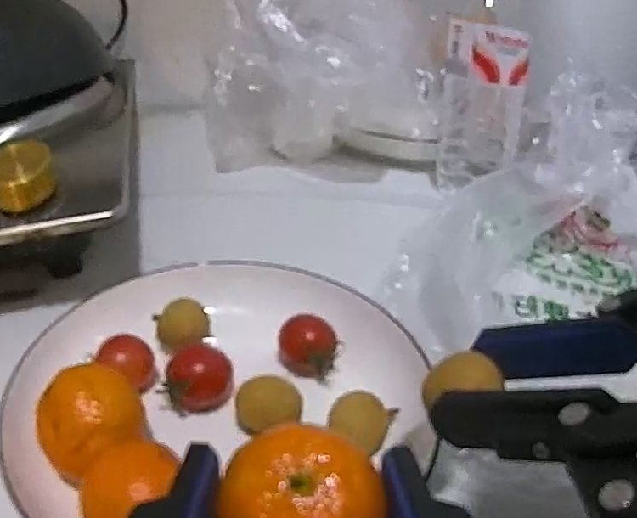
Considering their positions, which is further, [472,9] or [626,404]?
[472,9]

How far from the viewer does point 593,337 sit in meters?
0.137

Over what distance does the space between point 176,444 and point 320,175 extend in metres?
0.316

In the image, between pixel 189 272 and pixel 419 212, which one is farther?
pixel 419 212

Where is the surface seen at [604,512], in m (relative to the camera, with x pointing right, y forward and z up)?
(0.053, 0.076, -0.044)

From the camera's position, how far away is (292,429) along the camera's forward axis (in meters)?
0.112

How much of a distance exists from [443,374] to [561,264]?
0.247 meters

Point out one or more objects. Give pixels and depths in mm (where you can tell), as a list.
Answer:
- water bottle [487,63]
- white plate [96,326]: 231 mm

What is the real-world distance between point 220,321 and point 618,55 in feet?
2.897

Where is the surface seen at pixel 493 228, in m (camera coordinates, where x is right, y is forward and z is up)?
(0.121, 0.346, 0.023)

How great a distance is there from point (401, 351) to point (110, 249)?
0.221 meters

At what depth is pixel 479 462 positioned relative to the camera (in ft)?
0.655

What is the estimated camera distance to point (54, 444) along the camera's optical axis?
6.17 inches

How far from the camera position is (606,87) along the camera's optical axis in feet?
1.197

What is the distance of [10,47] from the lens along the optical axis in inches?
13.49

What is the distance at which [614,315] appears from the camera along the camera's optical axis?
13.6cm

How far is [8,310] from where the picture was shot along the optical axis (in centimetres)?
27.7

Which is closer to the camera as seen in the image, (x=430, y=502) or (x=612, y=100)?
(x=430, y=502)
